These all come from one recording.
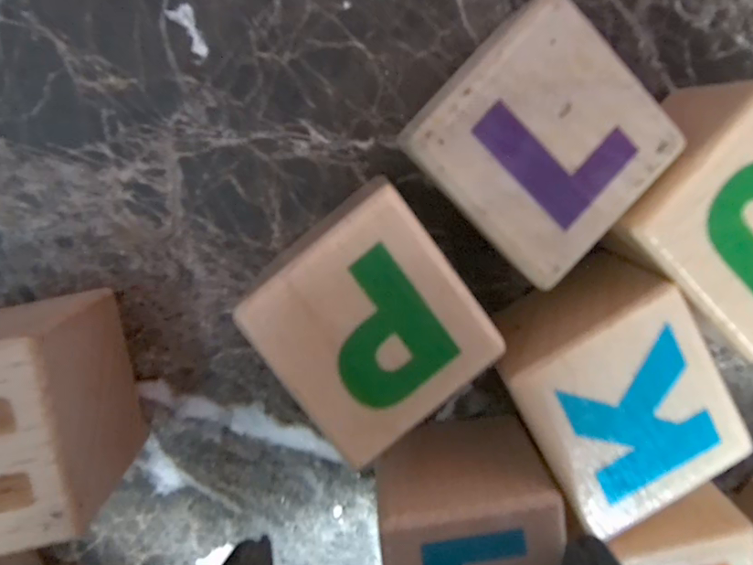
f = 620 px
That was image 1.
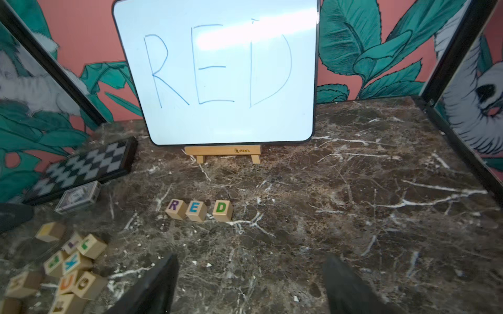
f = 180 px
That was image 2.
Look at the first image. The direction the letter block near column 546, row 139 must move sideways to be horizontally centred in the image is left.
